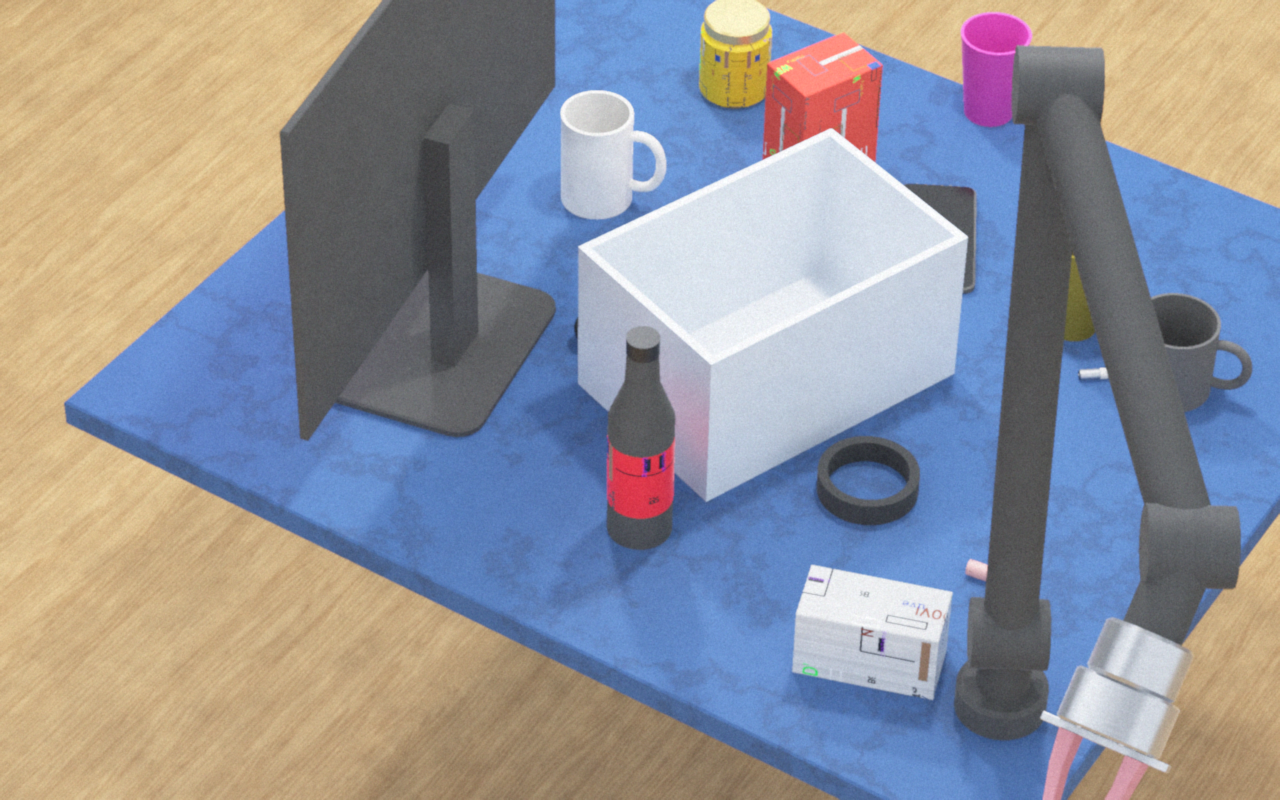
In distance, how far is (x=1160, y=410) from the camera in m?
2.652

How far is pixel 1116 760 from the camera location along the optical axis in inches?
154.10

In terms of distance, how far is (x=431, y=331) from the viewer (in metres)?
3.410

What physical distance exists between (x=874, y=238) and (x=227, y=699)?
3.207ft

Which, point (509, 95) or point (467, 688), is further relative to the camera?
point (467, 688)

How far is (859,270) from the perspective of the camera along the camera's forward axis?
3497 millimetres

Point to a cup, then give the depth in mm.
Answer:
(990,65), 3666 mm

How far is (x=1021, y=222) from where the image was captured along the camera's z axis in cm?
284.3

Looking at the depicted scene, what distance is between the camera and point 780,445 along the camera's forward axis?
3.335 meters

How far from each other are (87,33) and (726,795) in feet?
5.207

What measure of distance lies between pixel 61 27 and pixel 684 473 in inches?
72.28

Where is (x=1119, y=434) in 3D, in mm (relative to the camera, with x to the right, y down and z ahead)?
(451, 32, 3388)

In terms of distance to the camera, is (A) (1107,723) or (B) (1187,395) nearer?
(A) (1107,723)

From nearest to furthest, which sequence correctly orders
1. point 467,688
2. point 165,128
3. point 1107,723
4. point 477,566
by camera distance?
point 1107,723
point 477,566
point 467,688
point 165,128

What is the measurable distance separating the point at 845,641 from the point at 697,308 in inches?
18.79

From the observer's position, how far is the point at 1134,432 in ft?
8.710

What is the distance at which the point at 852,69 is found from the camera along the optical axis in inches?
138.98

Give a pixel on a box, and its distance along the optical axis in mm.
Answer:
(871,632), 3097 mm

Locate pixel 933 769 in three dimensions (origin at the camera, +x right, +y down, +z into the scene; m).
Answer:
(0.251, 0.316, 3.074)
